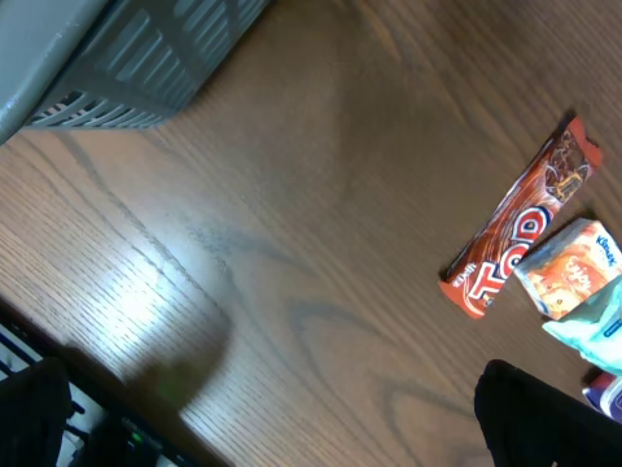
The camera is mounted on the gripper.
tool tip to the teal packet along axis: 20.2 cm.
